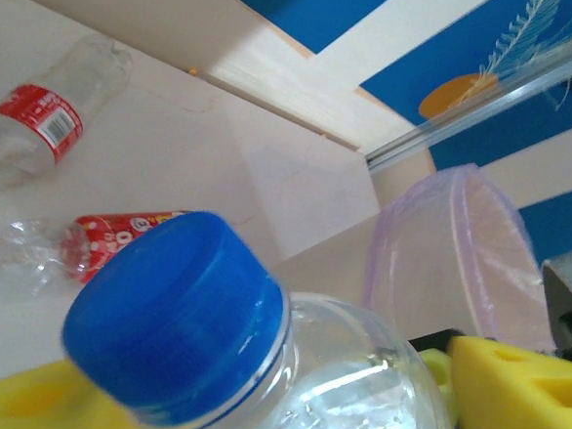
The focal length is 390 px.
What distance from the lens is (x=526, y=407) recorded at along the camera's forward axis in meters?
0.060

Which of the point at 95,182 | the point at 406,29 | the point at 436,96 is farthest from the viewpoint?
the point at 436,96

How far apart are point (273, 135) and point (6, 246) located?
443 millimetres

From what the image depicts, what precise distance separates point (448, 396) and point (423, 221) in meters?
0.156

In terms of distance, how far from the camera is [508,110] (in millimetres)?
786

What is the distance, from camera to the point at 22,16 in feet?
1.330

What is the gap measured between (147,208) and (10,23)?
0.227 m

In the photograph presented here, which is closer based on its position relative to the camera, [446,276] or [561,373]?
[561,373]

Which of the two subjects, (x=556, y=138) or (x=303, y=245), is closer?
(x=303, y=245)

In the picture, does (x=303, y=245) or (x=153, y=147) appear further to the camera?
(x=303, y=245)

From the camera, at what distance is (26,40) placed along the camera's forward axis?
0.397m

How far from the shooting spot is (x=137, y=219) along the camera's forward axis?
1.150 feet

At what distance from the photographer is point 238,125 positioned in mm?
605

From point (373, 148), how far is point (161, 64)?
1.844ft

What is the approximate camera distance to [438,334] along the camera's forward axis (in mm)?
147

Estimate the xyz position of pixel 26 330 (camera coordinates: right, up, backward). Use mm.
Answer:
(-203, -91, -304)

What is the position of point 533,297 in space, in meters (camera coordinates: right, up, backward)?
(0.252, -0.085, -0.380)

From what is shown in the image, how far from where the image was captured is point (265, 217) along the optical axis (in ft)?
1.875

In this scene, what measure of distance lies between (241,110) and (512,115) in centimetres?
56.8

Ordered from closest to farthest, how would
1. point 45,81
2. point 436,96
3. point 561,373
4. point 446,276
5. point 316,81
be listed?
point 561,373 → point 446,276 → point 45,81 → point 316,81 → point 436,96

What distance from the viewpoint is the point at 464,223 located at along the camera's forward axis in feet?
0.721

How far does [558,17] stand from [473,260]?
645mm

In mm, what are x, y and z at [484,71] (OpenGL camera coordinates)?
(384, 275, -724)
